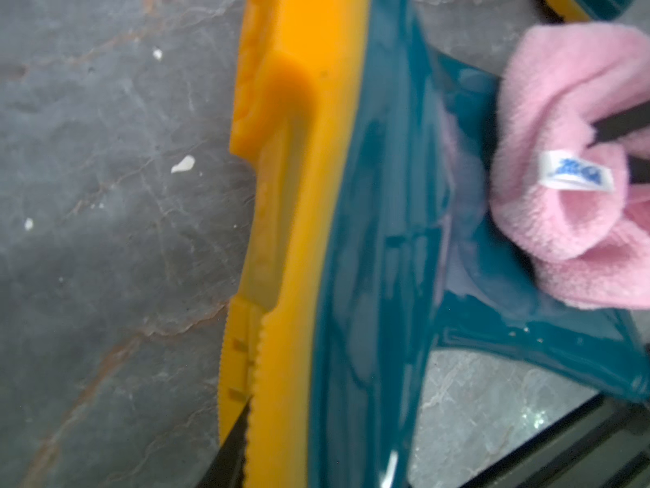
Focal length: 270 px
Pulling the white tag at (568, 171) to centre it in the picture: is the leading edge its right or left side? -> left
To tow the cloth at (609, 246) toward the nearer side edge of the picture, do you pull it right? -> yes
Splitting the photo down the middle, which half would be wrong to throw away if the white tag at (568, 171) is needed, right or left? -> right
